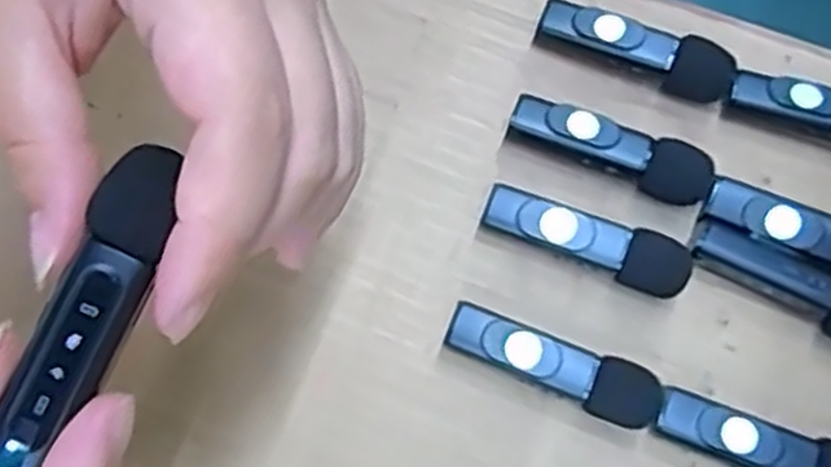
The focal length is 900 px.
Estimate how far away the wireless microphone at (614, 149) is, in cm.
29.2
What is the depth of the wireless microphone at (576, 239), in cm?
28.2
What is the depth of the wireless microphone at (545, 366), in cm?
27.1
